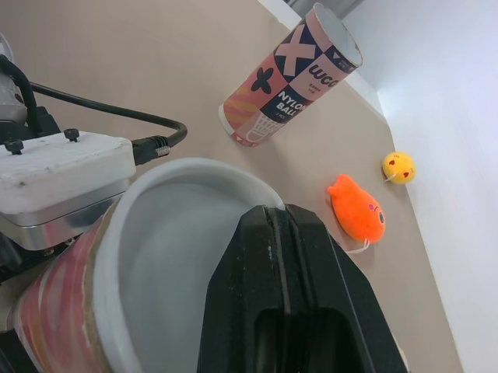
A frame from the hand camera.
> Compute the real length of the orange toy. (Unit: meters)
It's 0.099 m long.
